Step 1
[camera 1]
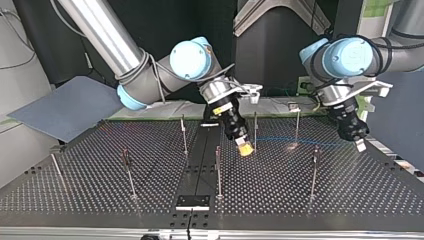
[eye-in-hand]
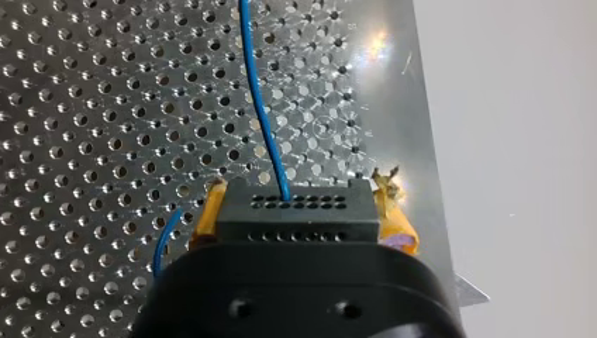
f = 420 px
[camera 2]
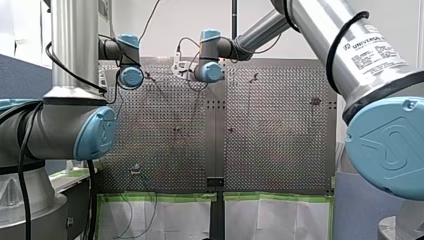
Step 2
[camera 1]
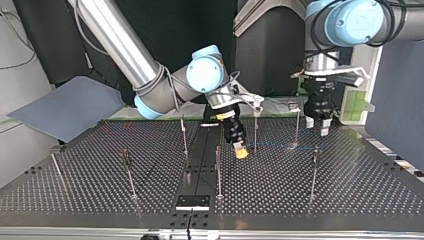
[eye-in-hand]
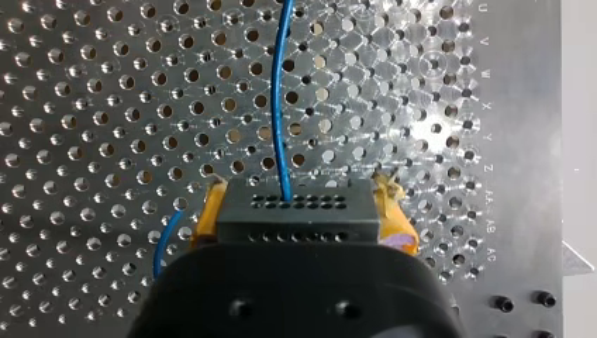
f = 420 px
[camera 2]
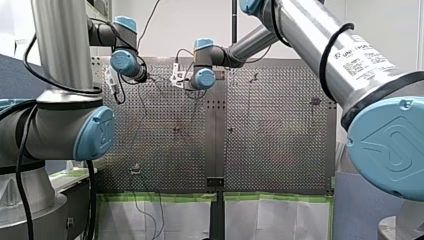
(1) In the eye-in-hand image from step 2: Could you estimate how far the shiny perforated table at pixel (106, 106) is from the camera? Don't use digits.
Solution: twenty-six centimetres
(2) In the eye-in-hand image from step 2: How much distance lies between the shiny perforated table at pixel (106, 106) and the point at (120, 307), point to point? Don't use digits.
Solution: thirteen centimetres
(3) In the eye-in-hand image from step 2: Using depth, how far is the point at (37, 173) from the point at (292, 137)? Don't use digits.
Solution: seventeen centimetres
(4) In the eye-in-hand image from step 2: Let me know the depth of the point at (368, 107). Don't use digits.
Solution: twenty-seven centimetres
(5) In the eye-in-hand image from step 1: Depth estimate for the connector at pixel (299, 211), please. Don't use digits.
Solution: ten centimetres
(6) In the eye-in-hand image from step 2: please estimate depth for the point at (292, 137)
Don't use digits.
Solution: twenty-seven centimetres
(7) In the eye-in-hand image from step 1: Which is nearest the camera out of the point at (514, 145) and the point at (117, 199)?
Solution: the point at (117, 199)
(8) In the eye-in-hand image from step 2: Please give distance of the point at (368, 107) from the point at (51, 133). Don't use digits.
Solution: twenty centimetres
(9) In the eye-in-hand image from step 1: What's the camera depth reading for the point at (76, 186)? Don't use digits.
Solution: thirty centimetres
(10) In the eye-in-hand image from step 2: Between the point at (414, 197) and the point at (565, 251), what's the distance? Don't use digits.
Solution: thirteen centimetres
